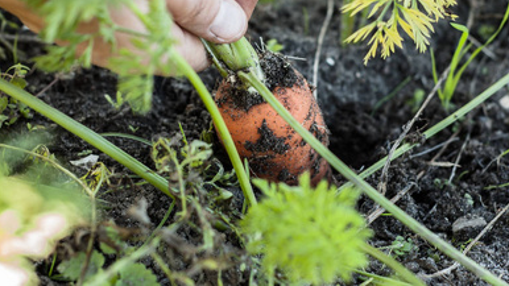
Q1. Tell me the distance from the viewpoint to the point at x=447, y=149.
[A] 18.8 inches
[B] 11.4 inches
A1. A

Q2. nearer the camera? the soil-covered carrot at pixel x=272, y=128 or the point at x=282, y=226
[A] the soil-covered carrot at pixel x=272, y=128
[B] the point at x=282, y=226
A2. B

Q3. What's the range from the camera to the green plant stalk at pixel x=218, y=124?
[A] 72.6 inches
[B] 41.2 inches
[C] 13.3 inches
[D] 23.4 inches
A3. C

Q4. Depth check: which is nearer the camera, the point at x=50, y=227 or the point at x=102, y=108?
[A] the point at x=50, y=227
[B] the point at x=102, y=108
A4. A

